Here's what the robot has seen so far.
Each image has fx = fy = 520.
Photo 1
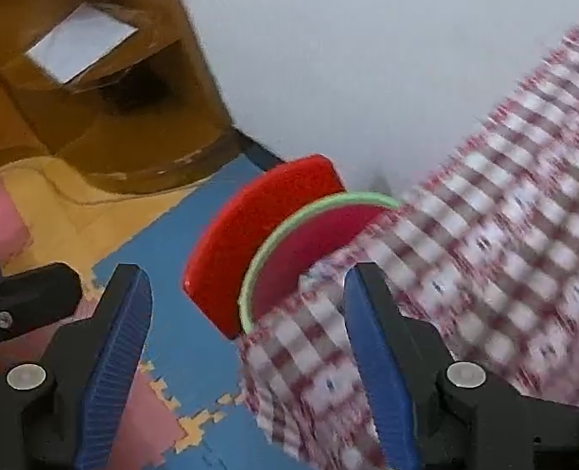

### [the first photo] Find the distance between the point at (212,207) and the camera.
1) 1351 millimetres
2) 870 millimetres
1) 1351 millimetres

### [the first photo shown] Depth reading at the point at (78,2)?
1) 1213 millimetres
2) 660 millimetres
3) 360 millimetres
1) 1213 millimetres

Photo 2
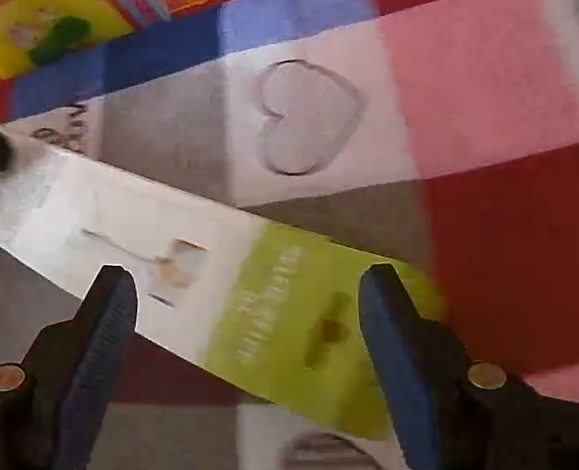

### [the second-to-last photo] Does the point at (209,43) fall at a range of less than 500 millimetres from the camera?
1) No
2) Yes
1) No

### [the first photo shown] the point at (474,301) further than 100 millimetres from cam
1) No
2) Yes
2) Yes

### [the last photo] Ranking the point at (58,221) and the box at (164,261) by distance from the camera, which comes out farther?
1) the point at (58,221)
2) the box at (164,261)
1) the point at (58,221)

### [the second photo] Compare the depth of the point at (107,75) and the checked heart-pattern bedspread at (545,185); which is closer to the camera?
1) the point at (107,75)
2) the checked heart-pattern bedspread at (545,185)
2) the checked heart-pattern bedspread at (545,185)

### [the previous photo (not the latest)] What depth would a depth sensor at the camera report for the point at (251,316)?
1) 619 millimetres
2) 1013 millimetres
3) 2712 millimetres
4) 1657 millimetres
1) 619 millimetres

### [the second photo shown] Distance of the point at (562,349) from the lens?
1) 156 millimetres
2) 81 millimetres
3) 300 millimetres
1) 156 millimetres

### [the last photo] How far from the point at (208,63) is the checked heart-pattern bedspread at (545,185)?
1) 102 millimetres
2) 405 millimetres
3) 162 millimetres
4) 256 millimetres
3) 162 millimetres

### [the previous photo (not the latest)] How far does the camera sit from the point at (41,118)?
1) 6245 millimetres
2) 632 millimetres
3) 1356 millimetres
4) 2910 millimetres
3) 1356 millimetres

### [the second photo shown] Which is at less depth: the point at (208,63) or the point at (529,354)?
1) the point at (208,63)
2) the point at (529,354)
2) the point at (529,354)

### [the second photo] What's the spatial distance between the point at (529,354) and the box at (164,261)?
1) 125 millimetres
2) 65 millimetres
1) 125 millimetres

